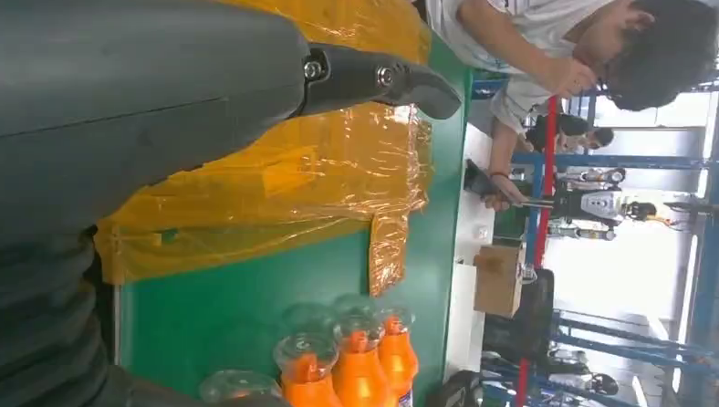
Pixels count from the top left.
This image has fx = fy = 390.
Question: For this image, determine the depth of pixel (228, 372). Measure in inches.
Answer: 12.8 inches

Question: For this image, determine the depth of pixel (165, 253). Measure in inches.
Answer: 10.5 inches

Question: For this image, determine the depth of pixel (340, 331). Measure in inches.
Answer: 18.4 inches

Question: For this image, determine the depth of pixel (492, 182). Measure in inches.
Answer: 42.5 inches

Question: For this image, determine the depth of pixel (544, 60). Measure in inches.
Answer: 34.3 inches

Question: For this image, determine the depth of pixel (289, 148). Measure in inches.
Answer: 14.5 inches

